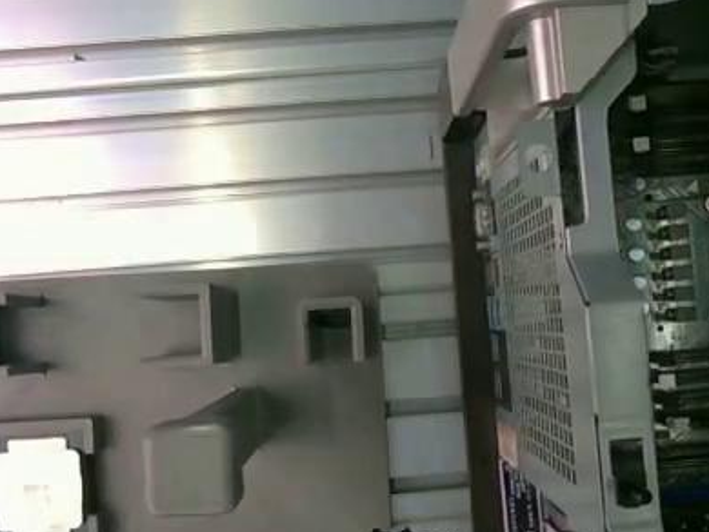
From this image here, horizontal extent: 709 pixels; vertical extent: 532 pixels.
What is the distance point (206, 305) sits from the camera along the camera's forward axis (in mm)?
330

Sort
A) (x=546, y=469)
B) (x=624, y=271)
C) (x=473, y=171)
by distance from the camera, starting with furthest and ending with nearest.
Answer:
(x=473, y=171)
(x=546, y=469)
(x=624, y=271)

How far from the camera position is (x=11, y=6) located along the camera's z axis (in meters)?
0.39

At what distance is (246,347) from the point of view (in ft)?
1.21

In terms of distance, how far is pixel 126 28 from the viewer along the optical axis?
15.12 inches

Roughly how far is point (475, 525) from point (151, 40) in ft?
0.98

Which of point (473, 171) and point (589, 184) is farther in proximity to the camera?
point (473, 171)

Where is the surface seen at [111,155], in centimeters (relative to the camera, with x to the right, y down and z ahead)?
(-12.6, -5.8, 38.0)

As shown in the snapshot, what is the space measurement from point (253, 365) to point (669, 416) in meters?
0.21

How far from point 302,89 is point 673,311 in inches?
8.72

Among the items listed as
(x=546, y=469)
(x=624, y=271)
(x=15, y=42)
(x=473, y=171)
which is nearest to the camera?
(x=624, y=271)

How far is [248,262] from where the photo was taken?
1.236ft

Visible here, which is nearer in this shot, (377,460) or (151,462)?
(151,462)

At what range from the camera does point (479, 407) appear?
0.35 m

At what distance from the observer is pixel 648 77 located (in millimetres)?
355

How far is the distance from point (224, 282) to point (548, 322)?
18.1 centimetres

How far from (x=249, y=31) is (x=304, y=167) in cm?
7.8

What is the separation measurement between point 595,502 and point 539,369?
0.217ft

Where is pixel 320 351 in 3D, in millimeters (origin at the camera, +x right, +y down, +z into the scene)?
(-16, 43, 356)

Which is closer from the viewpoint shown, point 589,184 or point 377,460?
point 589,184

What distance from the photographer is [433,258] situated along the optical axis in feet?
1.23

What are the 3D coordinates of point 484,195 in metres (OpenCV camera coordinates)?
(0.062, -0.033, 0.341)

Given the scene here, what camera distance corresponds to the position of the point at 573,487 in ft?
0.76
